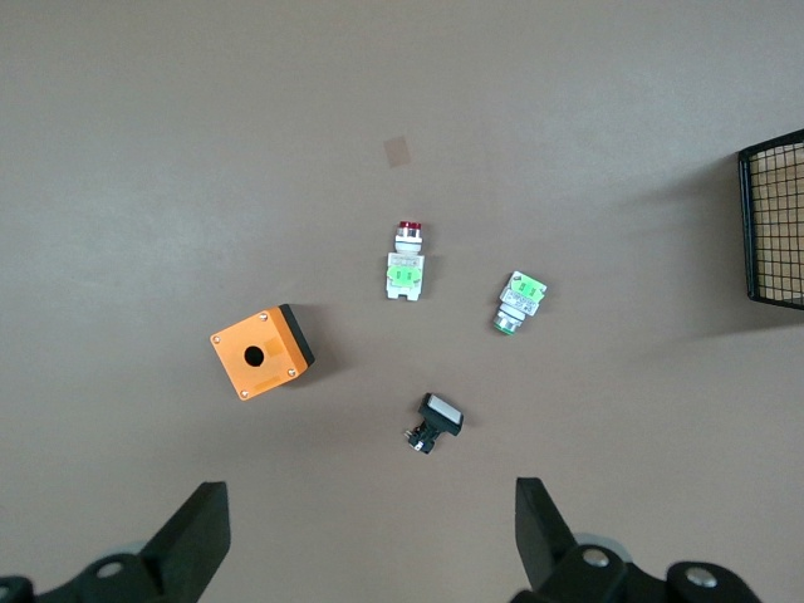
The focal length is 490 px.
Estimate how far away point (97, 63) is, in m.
0.542
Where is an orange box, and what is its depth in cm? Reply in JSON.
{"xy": [264, 351], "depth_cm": 50.6}
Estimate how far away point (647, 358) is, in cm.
53.1
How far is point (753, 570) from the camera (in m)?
0.553
